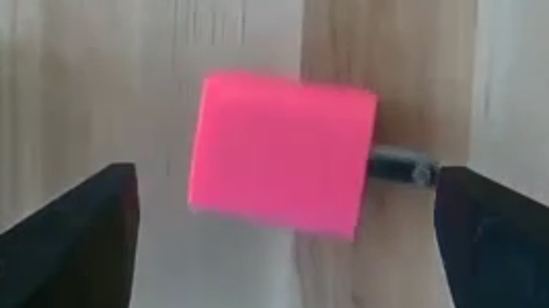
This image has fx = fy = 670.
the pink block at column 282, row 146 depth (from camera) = 14.8cm
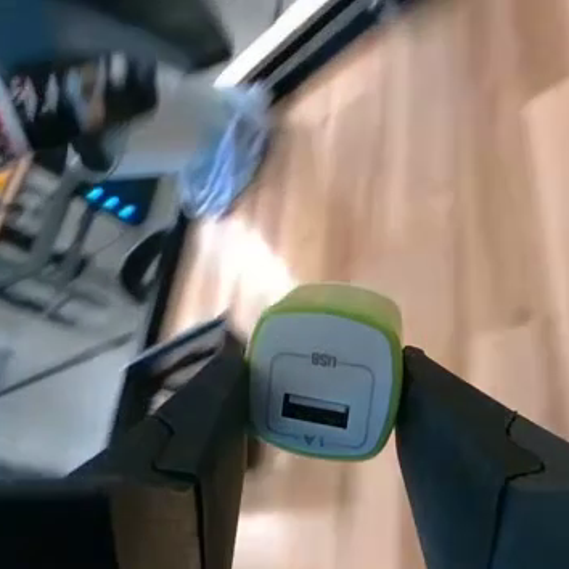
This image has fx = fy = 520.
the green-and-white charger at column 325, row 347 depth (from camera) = 9.2cm
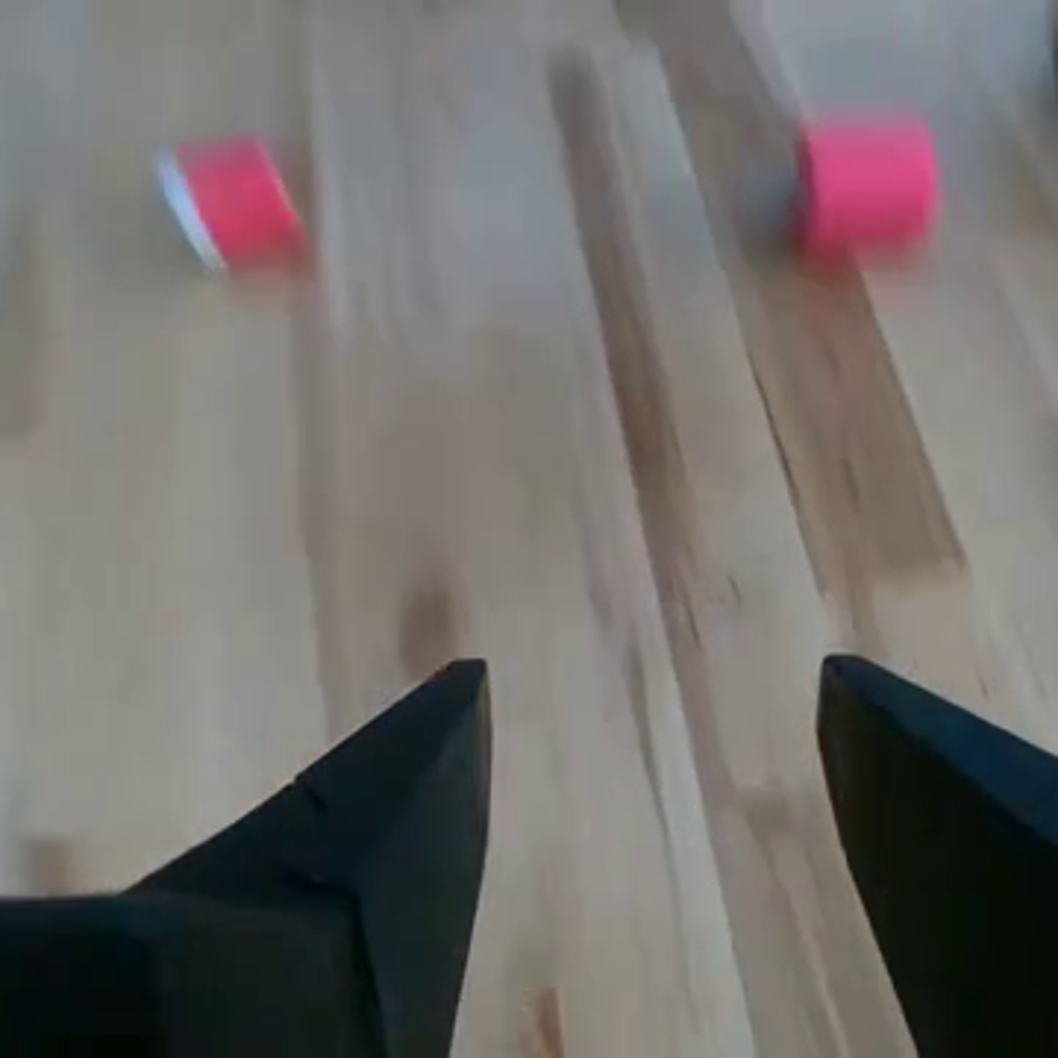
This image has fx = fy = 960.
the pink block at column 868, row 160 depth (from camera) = 29.1cm
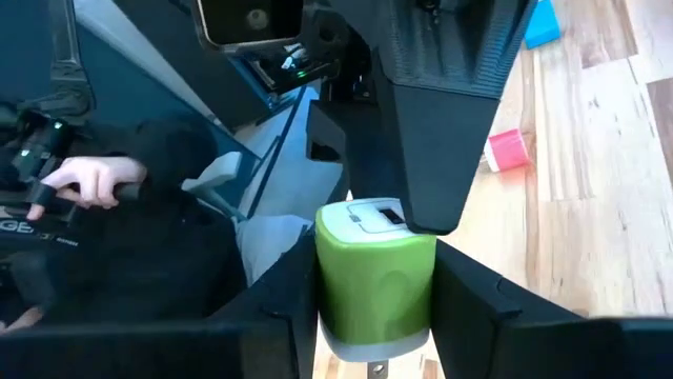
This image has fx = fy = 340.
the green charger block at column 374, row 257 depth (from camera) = 7.8cm
